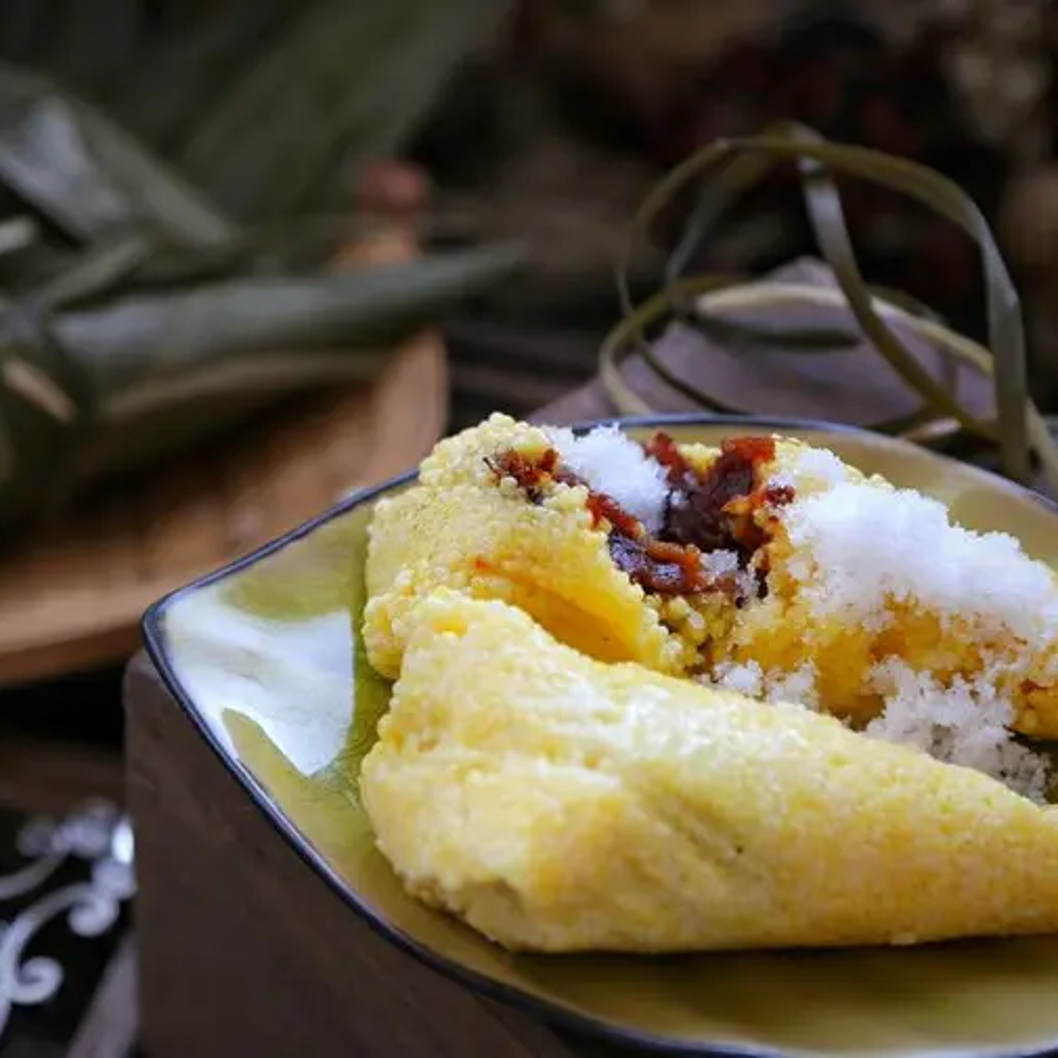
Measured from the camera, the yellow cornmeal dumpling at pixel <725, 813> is 31 cm away.
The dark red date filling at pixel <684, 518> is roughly 2 cm across.
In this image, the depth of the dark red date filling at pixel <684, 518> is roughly 36 cm.
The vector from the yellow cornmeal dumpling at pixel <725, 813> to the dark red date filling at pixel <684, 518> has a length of 6 cm.
